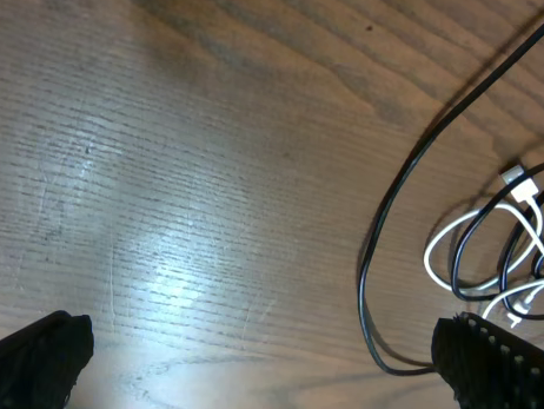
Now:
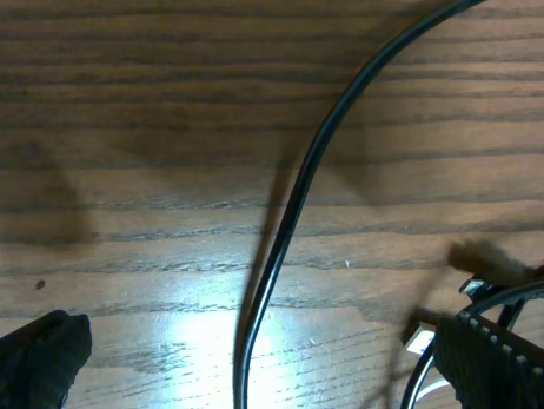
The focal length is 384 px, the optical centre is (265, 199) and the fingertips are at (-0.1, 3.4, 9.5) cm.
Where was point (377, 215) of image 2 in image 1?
[537, 86]
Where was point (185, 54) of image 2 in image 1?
out of view
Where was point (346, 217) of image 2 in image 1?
[523, 79]
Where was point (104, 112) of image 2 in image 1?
out of view
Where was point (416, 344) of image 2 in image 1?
[507, 176]
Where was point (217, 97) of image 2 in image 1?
out of view
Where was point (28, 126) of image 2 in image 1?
out of view
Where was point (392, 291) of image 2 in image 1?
[514, 138]
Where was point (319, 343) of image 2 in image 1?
[464, 150]
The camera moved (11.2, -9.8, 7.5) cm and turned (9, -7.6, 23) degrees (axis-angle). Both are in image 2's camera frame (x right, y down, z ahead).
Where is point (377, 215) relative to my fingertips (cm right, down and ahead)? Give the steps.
Same point in image 1: (537, 86)
Lens distortion: small
With the camera's turn undone = (537, 86) rotated by (-9, 7.6, -23) degrees = (542, 30)
Shift in y = 30 - 215 = -185 px
Pixels from centre = 30 - 199 = -169 px
Depth = (focal length × move down - pixels from centre × move ahead) / shift = (384 × (-9.8) - (-169) × 7.5) / (-185) = (-3763.2 - (-1267.5)) / (-185) = -2495.7 / (-185) = 13.5 cm
Right of the camera = (x - centre x) × depth / focal length = (377 - 265) × 13.5 / 384 = 3.9 cm
Down from the camera = (y - centre y) × depth / focal length = (215 - 199) × 13.5 / 384 = 0.6 cm
From the fingertips = (right, down, depth) - fingertips = (3.9, 0.6, 13.5) - (-0.1, 3.4, 9.5) = (4.0, -2.8, 4.0) cm
Between the fingers? no
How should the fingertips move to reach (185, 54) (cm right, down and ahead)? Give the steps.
Same point in image 1: out of view, so can't triangulate
Depth ≈ 10.8 cm
Right of the camera = (x - centre x) × depth / focal length = (185 - 265) × 10.8 / 384 = -2.2 cm
Down from the camera = (y - centre y) × depth / focal length = (54 - 199) × 10.8 / 384 = -4.1 cm
From the fingertips = (right, down, depth) - fingertips = (-2.2, -4.1, 10.8) - (-0.1, 3.4, 9.5) = (-2.1, -7.5, 1.3) cm
Between the fingers? no
